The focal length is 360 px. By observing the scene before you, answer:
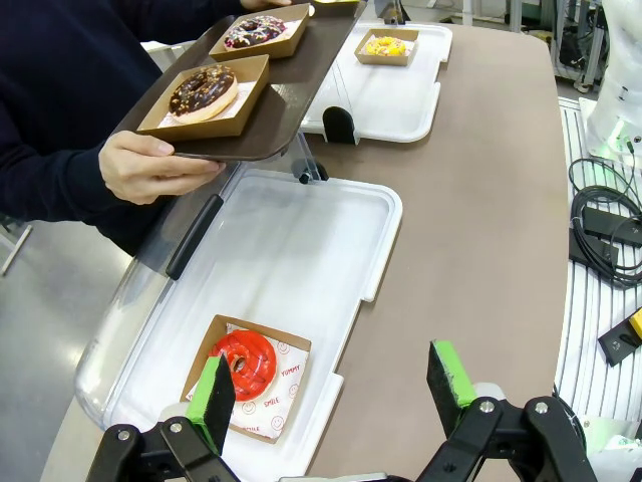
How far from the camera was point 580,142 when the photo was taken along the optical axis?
70.2 centimetres

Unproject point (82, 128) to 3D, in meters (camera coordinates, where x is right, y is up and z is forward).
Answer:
(-0.394, 0.195, 0.489)

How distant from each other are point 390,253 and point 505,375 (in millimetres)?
225

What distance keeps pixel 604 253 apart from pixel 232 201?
69.9cm

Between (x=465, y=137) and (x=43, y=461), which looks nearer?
(x=465, y=137)

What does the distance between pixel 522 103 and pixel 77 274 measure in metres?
2.410

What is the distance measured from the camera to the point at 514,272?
44.1 centimetres

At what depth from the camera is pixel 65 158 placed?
37.9 centimetres

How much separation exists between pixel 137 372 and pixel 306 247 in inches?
12.48

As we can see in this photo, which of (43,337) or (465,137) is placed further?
(43,337)

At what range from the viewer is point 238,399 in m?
0.401

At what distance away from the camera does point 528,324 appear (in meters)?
0.400

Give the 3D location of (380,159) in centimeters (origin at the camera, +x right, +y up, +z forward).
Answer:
(10.2, 14.7, 59.8)

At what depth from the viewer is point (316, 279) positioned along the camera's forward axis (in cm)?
49.7

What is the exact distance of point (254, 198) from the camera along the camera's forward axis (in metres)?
0.607

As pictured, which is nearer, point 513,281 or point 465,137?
point 513,281

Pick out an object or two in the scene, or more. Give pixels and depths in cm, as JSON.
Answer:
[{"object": "red donut", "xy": [242, 365], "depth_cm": 41.7}]

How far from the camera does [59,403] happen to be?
148.9 centimetres
